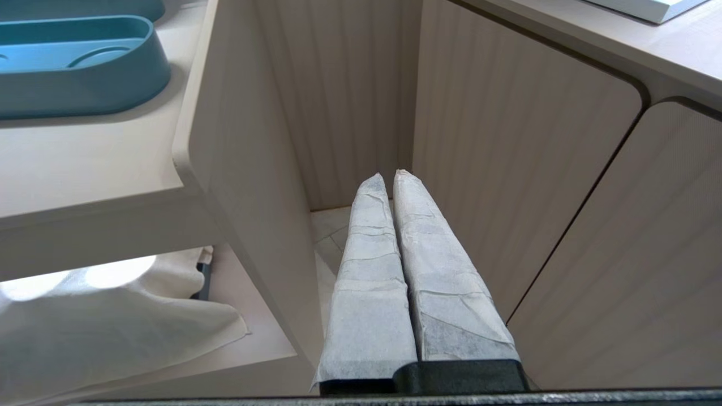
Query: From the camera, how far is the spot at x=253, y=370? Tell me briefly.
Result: Looks like 70.4 centimetres.
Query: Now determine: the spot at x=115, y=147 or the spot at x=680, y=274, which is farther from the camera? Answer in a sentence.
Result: The spot at x=680, y=274 is more distant.
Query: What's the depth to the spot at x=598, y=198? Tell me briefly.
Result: Roughly 51.4 centimetres from the viewpoint.
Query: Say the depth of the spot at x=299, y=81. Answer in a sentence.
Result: Its depth is about 97.3 centimetres.
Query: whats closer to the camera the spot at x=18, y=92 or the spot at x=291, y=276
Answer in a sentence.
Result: The spot at x=18, y=92 is closer.
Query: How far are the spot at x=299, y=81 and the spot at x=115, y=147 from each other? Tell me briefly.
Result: Somewhere around 69.6 centimetres.
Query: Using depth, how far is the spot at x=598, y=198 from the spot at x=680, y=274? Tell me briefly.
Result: Straight line: 13.5 centimetres.
